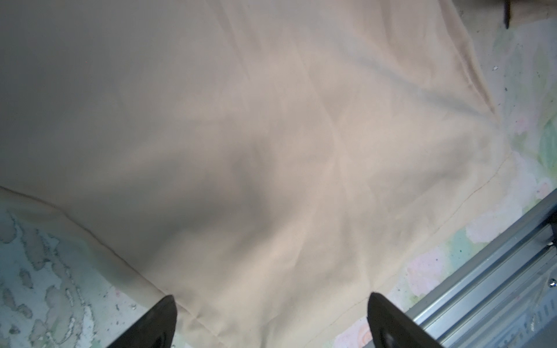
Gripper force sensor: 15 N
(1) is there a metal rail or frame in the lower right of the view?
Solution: Yes, a silvery metal rail runs diagonally through the lower right corner.
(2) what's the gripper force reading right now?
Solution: 15 N
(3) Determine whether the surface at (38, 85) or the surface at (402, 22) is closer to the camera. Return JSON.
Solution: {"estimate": "surface at (38, 85)"}
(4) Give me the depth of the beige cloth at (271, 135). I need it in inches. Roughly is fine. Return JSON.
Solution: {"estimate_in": 6}
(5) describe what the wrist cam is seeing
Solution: A large piece of beige fabric lies over a surface with a pale, blotchy pastel pattern. Two dark gripper fingertips poke in at the bottom edge, and a silvery metal rail crosses the lower right corner.
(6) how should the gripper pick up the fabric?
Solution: Pinch a fold or a free edge lightly and lift slowly so it doesn't grab the surface underneath.
